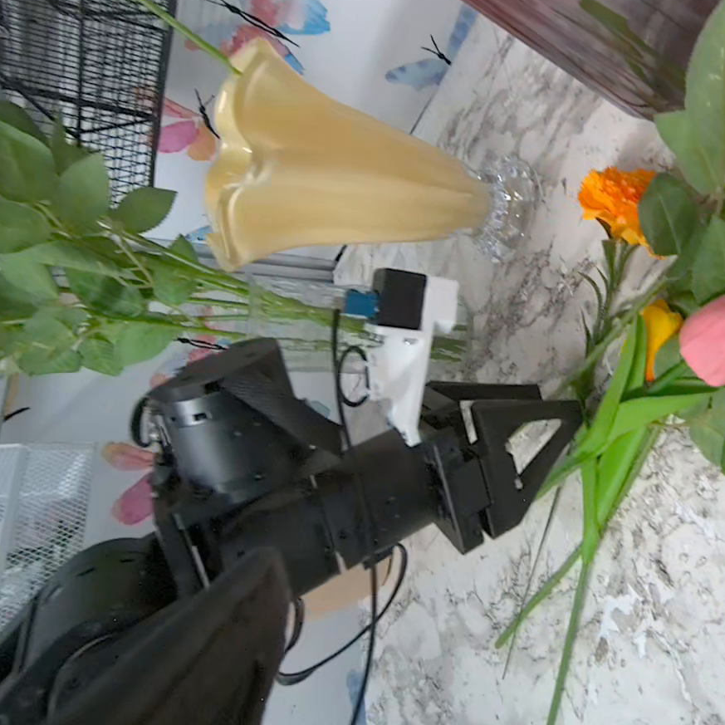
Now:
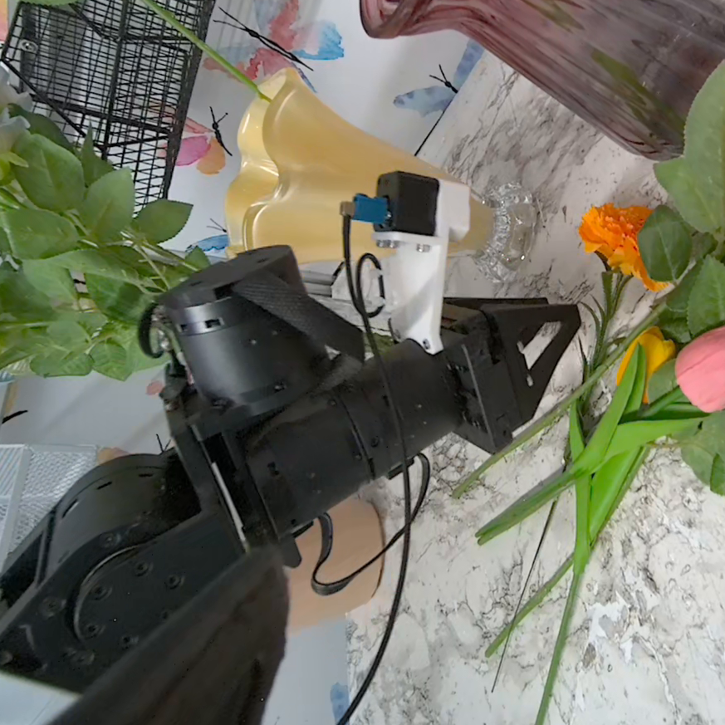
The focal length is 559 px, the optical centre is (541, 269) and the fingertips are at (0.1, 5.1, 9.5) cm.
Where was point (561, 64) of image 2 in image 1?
[550, 17]
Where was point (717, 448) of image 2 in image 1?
out of view
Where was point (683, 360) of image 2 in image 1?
[687, 329]
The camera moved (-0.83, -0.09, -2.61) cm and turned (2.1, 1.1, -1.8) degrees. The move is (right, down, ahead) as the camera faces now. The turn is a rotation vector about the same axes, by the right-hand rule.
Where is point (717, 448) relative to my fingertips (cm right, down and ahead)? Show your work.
Match in image 1: out of view, so can't triangulate
Estimated depth ≈ 31.2 cm
Right of the camera ≈ 9.8 cm
Down from the camera ≈ 9.3 cm
Offset = (right, down, depth) - fingertips = (9.8, 9.3, 31.2) - (0.1, 5.1, 9.5) = (9.7, 4.2, 21.7) cm
Between the fingers? no
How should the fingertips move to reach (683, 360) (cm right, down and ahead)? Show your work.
Match in image 1: (687, 329)
Lens distortion: small
Without the rotation = (687, 329) rotated by (-2.1, -1.1, 1.8) degrees = (674, 354)
Shift in x = 674 - 683 = -9 px, too small to triangulate
Estimated depth ≈ 29.1 cm
Right of the camera ≈ 7.4 cm
Down from the camera ≈ 4.4 cm
Offset = (right, down, depth) - fingertips = (7.4, 4.4, 29.1) - (0.1, 5.1, 9.5) = (7.3, -0.7, 19.6) cm
Between the fingers? no
